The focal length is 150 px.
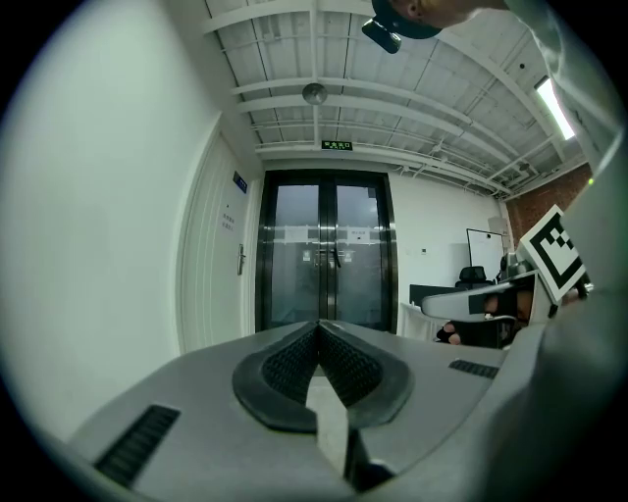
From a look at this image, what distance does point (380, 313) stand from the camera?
185.2cm

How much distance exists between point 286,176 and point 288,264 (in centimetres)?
136.0

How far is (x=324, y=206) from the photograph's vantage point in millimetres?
2075

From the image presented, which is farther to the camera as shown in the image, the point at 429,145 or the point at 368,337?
the point at 429,145

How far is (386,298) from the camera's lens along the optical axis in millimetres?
1875

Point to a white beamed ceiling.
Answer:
[392,87]

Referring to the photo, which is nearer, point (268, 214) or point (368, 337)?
point (368, 337)

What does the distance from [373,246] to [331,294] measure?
0.886 meters

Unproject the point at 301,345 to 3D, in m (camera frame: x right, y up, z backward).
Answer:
(-0.007, -0.056, -0.077)

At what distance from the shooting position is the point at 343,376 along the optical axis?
0.230ft

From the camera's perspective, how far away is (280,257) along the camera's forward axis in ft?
6.587

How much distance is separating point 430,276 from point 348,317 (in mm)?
1323

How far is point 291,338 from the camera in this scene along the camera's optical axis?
7.5 centimetres

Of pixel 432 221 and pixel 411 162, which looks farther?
pixel 432 221

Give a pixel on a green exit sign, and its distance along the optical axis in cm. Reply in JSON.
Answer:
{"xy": [338, 147], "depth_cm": 134.8}

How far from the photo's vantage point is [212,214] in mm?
1039

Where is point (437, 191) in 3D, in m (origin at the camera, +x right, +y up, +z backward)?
(2.092, 1.001, -1.990)

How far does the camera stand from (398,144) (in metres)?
1.668

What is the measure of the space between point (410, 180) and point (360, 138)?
1.069 m
